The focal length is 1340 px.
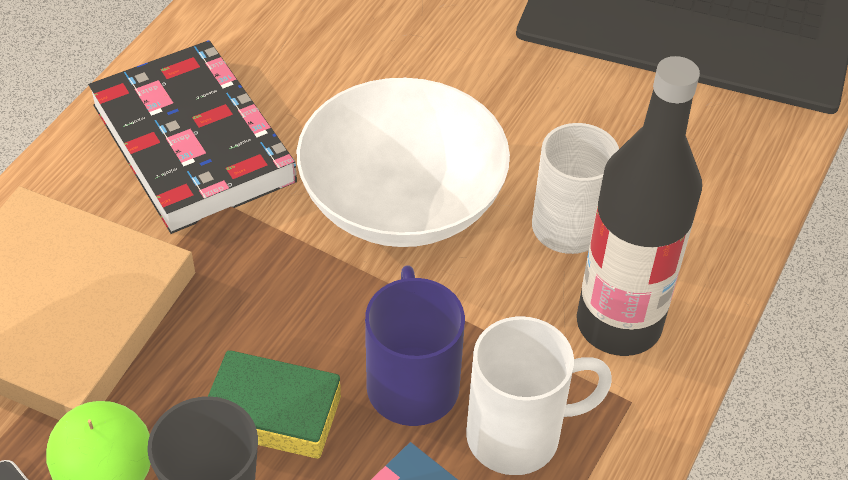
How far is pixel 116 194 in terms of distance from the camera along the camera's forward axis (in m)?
1.251

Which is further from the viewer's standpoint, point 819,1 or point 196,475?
point 819,1

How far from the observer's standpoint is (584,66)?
137.3 cm

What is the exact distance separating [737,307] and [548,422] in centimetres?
25.8

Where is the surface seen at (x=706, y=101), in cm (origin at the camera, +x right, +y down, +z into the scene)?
(28.4, -13.9, 134.5)

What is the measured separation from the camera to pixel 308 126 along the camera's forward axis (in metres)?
1.224

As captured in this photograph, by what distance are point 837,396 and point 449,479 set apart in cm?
130.8

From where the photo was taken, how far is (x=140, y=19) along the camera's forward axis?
8.656 feet

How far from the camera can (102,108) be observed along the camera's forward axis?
129.1 cm

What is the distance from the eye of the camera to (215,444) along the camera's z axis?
102.6 cm

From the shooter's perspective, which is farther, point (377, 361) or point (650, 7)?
point (650, 7)

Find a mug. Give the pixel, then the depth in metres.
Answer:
(414, 331), 1.124 metres

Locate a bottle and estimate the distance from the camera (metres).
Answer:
(643, 222), 1.011 metres

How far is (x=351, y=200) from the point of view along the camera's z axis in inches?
49.00

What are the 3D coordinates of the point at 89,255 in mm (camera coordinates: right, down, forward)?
(-291, 13, 1162)

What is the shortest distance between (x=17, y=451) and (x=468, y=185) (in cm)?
46.4

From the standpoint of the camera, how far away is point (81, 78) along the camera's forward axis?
2.531 metres

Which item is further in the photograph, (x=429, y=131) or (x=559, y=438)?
(x=429, y=131)

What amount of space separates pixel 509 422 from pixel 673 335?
0.730 ft
